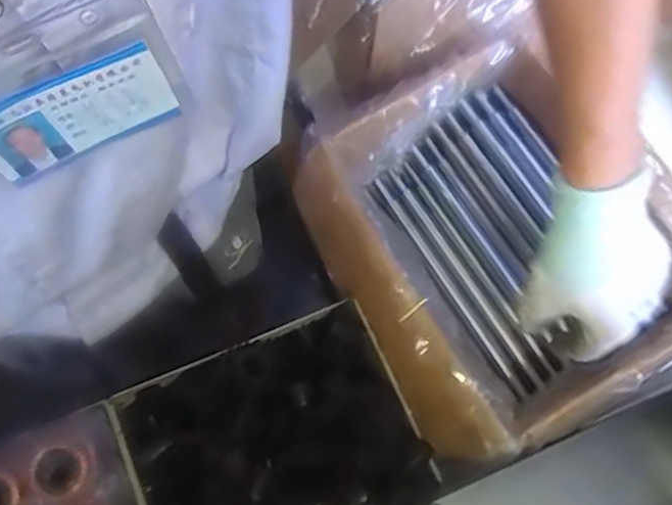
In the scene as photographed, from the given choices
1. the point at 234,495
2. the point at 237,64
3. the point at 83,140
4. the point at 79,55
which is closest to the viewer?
the point at 79,55

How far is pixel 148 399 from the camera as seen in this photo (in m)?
0.515

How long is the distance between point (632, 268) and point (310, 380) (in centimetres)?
23.5

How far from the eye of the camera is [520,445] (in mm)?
475

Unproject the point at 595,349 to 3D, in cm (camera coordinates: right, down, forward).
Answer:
(17.2, 6.4, 45.0)

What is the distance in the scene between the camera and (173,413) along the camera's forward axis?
49.5 cm

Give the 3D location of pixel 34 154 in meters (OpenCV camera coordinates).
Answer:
(-0.138, -0.045, 0.296)

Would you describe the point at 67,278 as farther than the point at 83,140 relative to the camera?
Yes

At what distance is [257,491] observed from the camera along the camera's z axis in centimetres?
44.6

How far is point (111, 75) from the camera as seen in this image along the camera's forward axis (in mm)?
274

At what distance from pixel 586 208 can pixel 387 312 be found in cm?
17.5

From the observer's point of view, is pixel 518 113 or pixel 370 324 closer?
pixel 370 324

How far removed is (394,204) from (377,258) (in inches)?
5.37

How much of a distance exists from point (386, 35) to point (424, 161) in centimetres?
12.1

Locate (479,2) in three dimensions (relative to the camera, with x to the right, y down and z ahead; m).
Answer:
(0.119, -0.208, 0.564)

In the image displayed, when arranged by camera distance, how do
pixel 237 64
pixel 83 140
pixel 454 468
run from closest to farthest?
pixel 83 140 < pixel 237 64 < pixel 454 468

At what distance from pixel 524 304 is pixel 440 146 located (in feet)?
0.688

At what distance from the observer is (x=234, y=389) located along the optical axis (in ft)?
1.639

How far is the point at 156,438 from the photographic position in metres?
0.488

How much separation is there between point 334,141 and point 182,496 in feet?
0.970

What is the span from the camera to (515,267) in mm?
593

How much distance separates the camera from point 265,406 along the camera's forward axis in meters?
0.488

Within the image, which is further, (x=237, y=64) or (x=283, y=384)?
(x=283, y=384)
